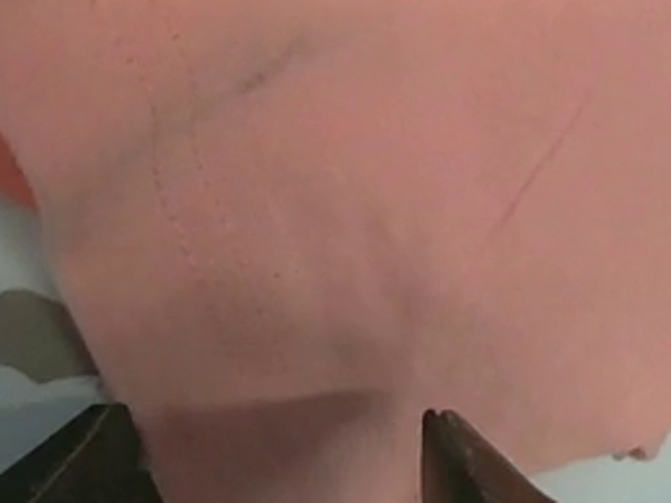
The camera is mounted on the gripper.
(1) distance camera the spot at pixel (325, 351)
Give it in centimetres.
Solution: 15.9 centimetres
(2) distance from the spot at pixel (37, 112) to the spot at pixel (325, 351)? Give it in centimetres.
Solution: 5.9 centimetres
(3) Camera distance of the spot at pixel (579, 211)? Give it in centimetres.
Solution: 16.7 centimetres
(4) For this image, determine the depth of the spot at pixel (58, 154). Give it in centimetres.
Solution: 12.6 centimetres
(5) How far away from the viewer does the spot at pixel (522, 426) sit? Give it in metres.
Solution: 0.172 metres
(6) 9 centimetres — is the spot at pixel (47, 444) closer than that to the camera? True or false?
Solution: false
